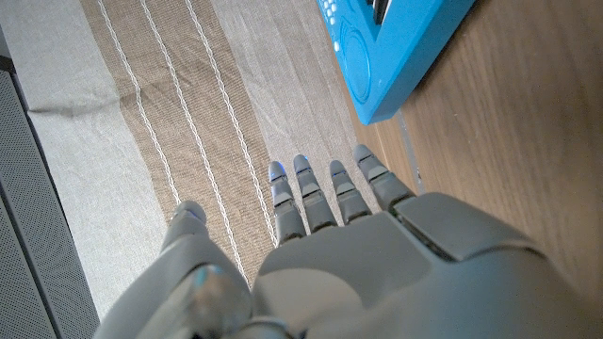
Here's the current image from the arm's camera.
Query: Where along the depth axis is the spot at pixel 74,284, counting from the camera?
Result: 1087mm
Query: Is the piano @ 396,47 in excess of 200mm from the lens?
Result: no
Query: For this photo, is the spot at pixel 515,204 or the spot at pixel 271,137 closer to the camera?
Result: the spot at pixel 515,204
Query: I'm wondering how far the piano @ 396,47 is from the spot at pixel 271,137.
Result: 410mm
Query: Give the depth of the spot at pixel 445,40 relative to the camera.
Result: 133mm
